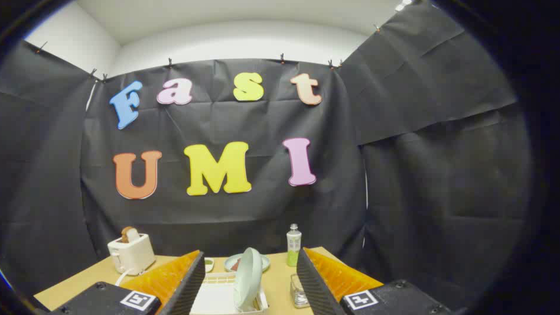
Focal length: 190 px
How far does the camera sit from the surface at x=198, y=171 (inches)? Answer in a sentence.
Answer: From the lens, the surface at x=198, y=171 is about 36 inches away.
How far does the white toaster @ x=131, y=254 lie from the point of view of this shot (inches)? Answer in a sentence.
Answer: The photo places the white toaster @ x=131, y=254 at a depth of 18 inches.
what depth is the green label @ x=293, y=246 at
Answer in inches. Answer in a sentence.
Answer: The distance between the lens and the green label @ x=293, y=246 is 26 inches.
